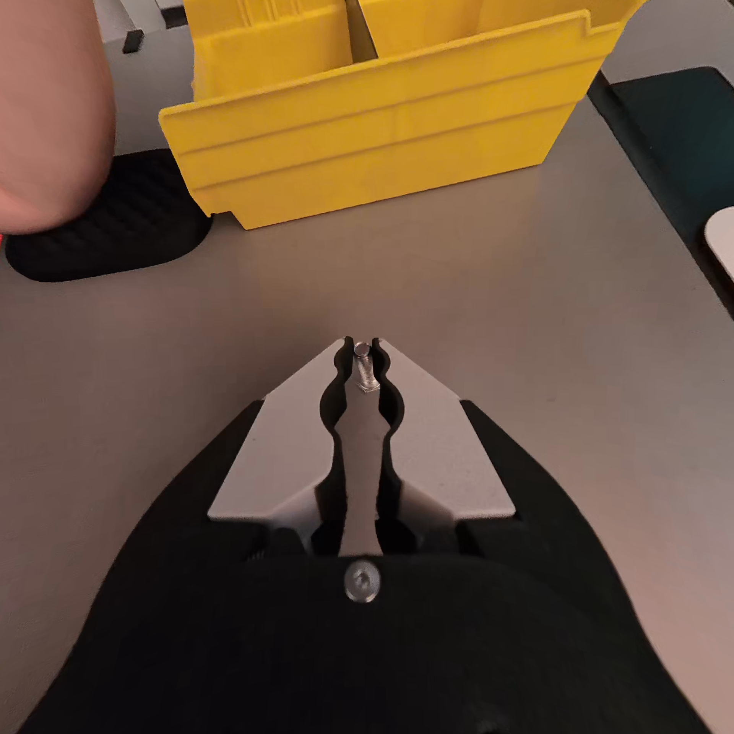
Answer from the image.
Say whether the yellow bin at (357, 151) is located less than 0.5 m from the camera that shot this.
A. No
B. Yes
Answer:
B
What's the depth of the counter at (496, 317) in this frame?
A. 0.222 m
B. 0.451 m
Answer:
A
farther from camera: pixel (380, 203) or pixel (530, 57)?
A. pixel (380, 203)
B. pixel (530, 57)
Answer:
A
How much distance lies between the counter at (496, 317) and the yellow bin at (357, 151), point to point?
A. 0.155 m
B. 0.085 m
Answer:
A
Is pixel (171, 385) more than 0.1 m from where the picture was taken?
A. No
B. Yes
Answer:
B
